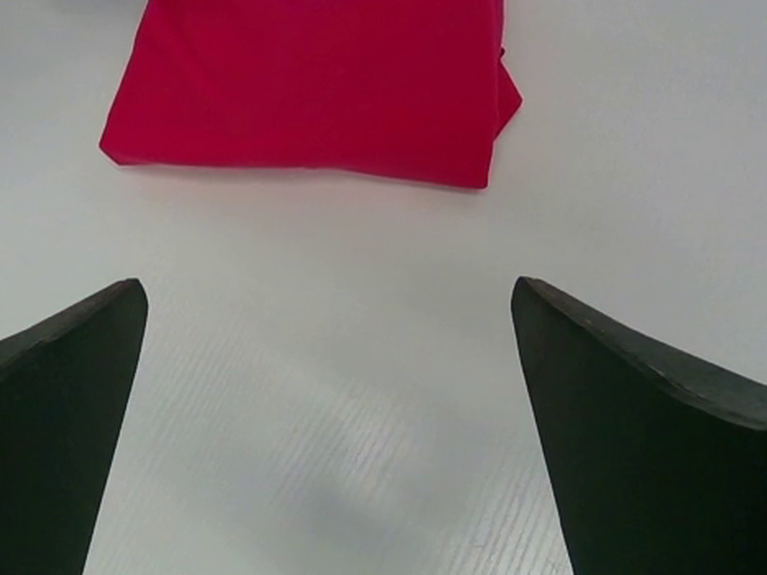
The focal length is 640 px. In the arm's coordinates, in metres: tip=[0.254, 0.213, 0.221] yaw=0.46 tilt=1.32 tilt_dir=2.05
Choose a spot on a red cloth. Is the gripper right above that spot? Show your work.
Red cloth: pixel (321, 32)
Going straight down, the gripper lands at: (372, 419)
Gap right in the image ≈ -0.023 m
Gap up in the image ≈ 0.228 m
Image right, in the arm's axes = (cos(yaw), sin(yaw)) = (cos(0.46), sin(0.46)) = (0.896, 0.444)
Image up, in the arm's axes = (-sin(yaw), cos(yaw)) = (-0.444, 0.896)
Move = gap right * image right + gap up * image up = -0.023 * (0.896, 0.444) + 0.228 * (-0.444, 0.896) = (-0.122, 0.194) m
Target = tip + move = (0.254, 0.213) + (-0.122, 0.194) = (0.132, 0.407) m
Length of the move = sqrt((-0.122)^2 + 0.194^2) = 0.229 m
Lined up (within 0.02 m)? 0.229 >= 0.02, so no
